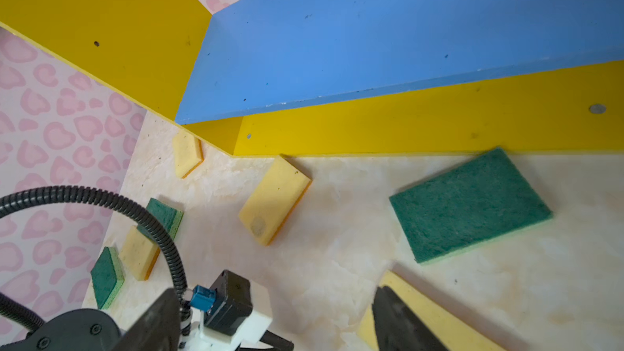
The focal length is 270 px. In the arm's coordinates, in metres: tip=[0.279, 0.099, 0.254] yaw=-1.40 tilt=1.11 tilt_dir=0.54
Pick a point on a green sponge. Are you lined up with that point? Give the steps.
Green sponge: at (476, 203)
Going straight down, the gripper lands at: (416, 308)
Error right in the picture ≈ 0.077 m
Error up in the picture ≈ 0.081 m
Picture right, in the arm's axes = (cos(yaw), sin(yaw)) = (cos(-1.40), sin(-1.40)) = (0.170, -0.985)
Picture up, in the arm's axes = (-sin(yaw), cos(yaw)) = (0.985, 0.170)
Move = error right × picture right + error up × picture up = 0.077 × (0.170, -0.985) + 0.081 × (0.985, 0.170) = (0.093, -0.062) m
Goal = tip + move = (0.279, 0.099) + (0.093, -0.062) = (0.372, 0.037) m
Distance to move = √(0.093² + (-0.062)²) = 0.112 m
Lined up (within 0.02 m)? 0.112 ≥ 0.02, so no
